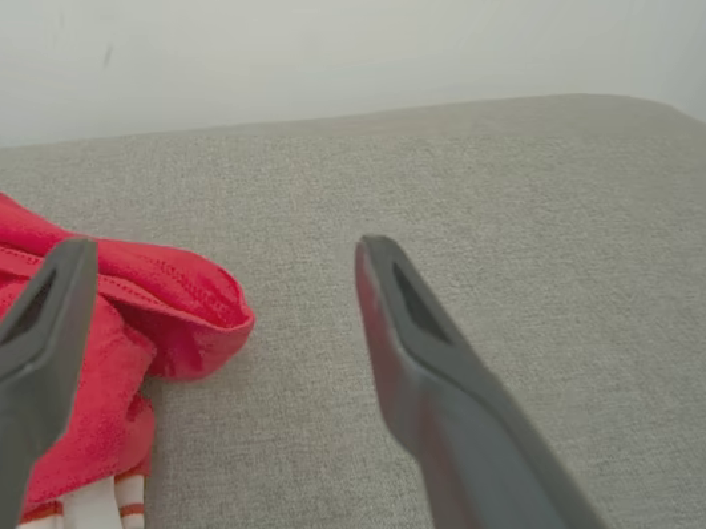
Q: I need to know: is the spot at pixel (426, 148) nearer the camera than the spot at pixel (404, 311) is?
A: Nope
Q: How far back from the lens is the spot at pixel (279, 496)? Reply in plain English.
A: It's roughly 22.8cm from the lens.
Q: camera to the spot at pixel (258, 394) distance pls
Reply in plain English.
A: 25.5cm or so.
